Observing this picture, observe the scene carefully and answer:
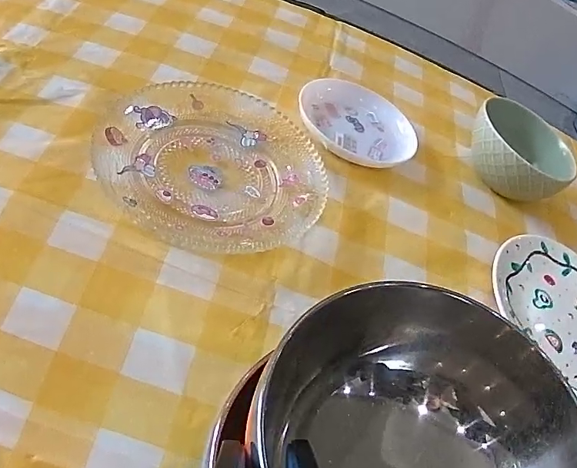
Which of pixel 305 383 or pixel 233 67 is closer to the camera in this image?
pixel 305 383

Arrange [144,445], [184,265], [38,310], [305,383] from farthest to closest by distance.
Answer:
[184,265]
[38,310]
[144,445]
[305,383]

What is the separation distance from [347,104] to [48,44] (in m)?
0.238

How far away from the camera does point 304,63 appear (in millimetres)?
482

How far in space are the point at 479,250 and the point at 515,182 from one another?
2.84 inches

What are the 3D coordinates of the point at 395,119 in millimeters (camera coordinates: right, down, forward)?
(86, -94, 453)

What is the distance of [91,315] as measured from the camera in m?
0.266

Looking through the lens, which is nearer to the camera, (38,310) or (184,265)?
(38,310)

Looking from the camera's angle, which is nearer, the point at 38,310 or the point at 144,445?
the point at 144,445

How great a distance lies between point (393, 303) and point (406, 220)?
8.33 inches

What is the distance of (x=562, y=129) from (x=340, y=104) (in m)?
1.435

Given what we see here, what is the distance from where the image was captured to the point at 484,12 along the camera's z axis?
159.1 centimetres

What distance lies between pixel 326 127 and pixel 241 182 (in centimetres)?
10.2

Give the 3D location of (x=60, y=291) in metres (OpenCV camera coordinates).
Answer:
(-0.113, 0.026, 0.268)

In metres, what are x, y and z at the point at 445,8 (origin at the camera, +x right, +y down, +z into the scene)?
(0.470, -0.694, 1.606)

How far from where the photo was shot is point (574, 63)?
1625 mm

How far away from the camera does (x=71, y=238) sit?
291 mm

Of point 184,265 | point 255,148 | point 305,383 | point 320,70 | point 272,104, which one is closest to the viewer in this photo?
point 305,383

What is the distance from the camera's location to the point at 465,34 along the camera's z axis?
5.421 ft

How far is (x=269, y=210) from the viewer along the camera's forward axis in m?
0.346

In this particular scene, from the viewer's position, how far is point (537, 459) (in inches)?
7.17

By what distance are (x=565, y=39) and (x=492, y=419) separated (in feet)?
5.708

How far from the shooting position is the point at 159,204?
318 mm
